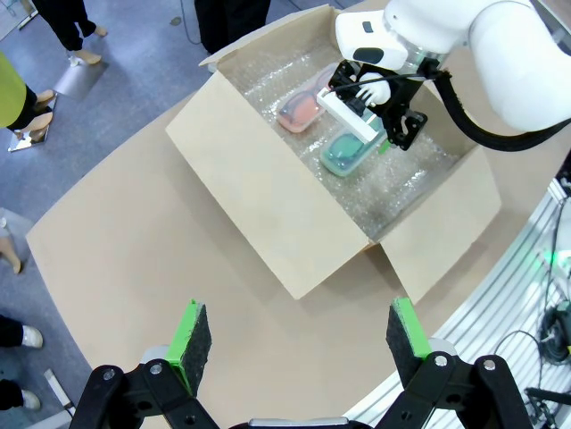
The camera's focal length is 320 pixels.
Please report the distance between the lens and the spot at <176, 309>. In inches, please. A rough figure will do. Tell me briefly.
Depth: 19 inches.
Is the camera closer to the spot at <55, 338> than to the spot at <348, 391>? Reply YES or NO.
NO
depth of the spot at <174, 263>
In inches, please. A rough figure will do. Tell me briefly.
19 inches.
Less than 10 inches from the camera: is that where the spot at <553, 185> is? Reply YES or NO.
NO
